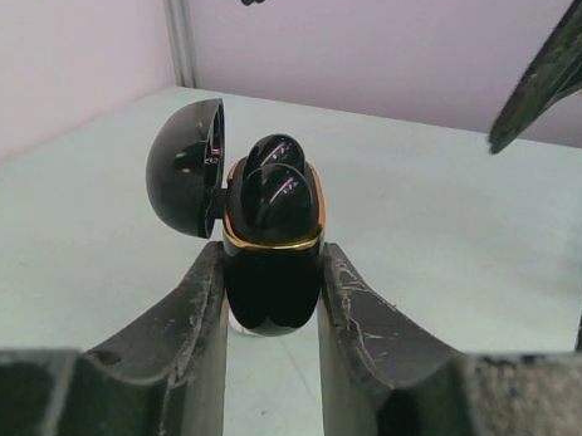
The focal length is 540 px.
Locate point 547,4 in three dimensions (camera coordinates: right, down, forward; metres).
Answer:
(0.308, -0.257, 0.632)

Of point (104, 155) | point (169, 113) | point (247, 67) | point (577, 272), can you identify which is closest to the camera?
point (577, 272)

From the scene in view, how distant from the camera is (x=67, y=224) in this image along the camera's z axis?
578mm

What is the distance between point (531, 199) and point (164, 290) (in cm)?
38.3

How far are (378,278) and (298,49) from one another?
49.1 centimetres

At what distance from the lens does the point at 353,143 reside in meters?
0.701

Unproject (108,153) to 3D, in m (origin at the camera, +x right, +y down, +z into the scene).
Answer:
(-0.245, -0.087, 0.722)

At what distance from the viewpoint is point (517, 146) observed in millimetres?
669

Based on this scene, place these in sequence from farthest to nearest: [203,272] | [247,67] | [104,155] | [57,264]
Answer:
[247,67] → [104,155] → [57,264] → [203,272]

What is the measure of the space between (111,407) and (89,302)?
0.452 meters

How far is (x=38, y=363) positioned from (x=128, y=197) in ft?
2.002

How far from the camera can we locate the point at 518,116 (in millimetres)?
138

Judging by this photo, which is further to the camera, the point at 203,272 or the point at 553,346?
the point at 553,346

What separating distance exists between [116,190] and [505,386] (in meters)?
0.639

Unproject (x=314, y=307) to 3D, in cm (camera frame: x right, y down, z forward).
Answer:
(0.5, 2.0, 12.2)

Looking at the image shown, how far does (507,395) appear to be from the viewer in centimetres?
3.5

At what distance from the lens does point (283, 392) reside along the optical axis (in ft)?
1.225

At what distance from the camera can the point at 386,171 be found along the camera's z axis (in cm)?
63.3

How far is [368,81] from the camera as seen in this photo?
803 millimetres

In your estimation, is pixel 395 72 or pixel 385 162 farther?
pixel 395 72

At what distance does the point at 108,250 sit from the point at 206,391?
1.558 feet

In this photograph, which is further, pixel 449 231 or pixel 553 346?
pixel 449 231

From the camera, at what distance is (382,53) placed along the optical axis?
0.770 meters
